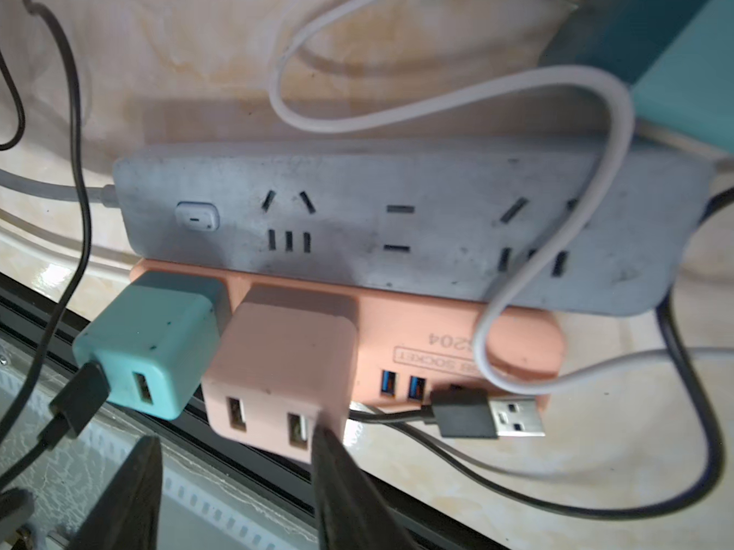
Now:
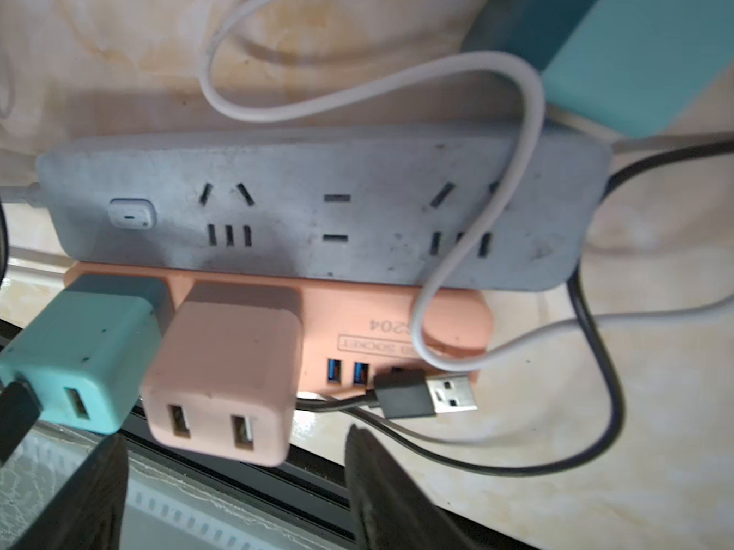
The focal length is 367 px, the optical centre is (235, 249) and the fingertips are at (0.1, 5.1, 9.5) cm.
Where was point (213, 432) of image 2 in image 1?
[269, 428]
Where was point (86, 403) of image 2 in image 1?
[151, 389]
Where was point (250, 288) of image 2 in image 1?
[307, 293]
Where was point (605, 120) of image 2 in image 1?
[706, 137]
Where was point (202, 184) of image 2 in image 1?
[265, 191]
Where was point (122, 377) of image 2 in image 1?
[183, 368]
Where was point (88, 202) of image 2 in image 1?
[157, 204]
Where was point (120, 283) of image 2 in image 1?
[182, 281]
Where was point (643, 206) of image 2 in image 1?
out of view
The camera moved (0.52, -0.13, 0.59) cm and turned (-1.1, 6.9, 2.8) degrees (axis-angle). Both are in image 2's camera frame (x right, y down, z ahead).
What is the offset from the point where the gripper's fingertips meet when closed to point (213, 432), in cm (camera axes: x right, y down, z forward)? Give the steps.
Same point in image 1: (269, 428)
Lens distortion: small
Without the rotation = (269, 428) rotated by (1.1, -6.9, -2.8) degrees = (233, 418)
Parallax in x = 233 − 213 = 20 px
Pixels from centre = 233 − 235 = -2 px
Depth = (focal length × move right − pixels from centre × move ahead) / parallax = (367 × 0.52 − (-2) × 0.59) / 20 = (190.84 − (-1.18)) / 20 = 192.02 / 20 = 9.6 cm
Right of the camera ≈ -0.6 cm
Down from the camera ≈ 4.5 cm
From the fingertips = (right, down, depth) − fingertips = (-0.6, 4.5, 9.6) − (0.1, 5.1, 9.5) = (-0.7, -0.6, 0.1) cm
Would closing now pinch that exact spot? yes
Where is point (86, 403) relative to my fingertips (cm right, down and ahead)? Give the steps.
Same point in image 1: (151, 389)
Lens distortion: small
Without the rotation = (151, 389) rotated by (1.1, -6.9, -2.8) degrees = (111, 391)
Parallax in x = 111 − 86 = 25 px
Pixels from centre = 111 − 235 = -124 px
Depth = (focal length × move right − pixels from centre × move ahead) / parallax = (367 × 0.52 − (-124) × 0.59) / 25 = (190.84 − (-73.16)) / 25 = 264 / 25 = 10.6 cm
Right of the camera ≈ -4.3 cm
Down from the camera ≈ 4.2 cm
From the fingertips = (right, down, depth) − fingertips = (-4.3, 4.2, 10.6) − (0.1, 5.1, 9.5) = (-4.4, -0.9, 1.1) cm
Would closing now pinch that exact spot? maybe
